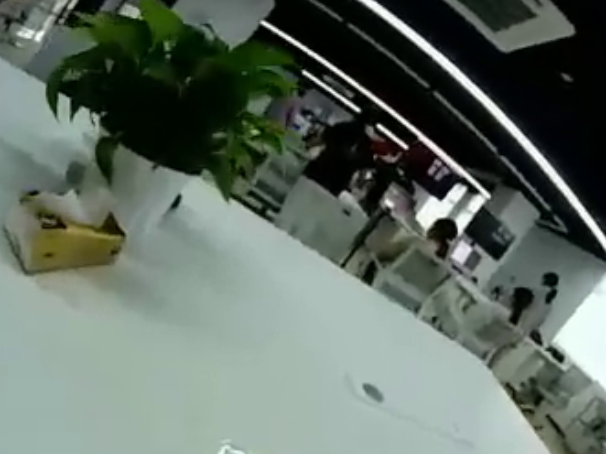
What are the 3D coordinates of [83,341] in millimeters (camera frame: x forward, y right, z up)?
(309, -208, -93)

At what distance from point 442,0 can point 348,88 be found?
10.165 ft

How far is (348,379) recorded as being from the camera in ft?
1.803

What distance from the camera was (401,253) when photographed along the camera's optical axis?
273.1 cm

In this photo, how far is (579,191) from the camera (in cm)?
400.4

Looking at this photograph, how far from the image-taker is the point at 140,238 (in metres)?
0.517

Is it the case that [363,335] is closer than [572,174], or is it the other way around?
[363,335]

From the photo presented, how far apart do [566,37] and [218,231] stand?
99.64 inches

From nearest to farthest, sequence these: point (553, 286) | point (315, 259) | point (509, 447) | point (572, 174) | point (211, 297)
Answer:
point (211, 297)
point (509, 447)
point (315, 259)
point (553, 286)
point (572, 174)

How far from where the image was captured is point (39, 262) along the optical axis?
0.335m

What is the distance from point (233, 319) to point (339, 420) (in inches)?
7.71

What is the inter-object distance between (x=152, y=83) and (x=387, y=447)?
0.533m

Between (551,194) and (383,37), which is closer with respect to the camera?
(383,37)

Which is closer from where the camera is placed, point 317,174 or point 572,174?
point 317,174

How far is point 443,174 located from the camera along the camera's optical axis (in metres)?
3.476

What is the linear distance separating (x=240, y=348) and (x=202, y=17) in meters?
5.314

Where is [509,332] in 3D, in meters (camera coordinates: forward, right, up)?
(2.848, 1.737, -0.847)

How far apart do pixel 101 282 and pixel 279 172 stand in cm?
281.1

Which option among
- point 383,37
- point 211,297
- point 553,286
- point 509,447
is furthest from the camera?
point 383,37

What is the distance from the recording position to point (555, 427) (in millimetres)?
3742

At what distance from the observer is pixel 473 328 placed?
9.333 ft

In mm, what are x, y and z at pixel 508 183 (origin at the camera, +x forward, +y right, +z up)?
(6206, 3570, 892)

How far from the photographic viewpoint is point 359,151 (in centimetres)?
287.7
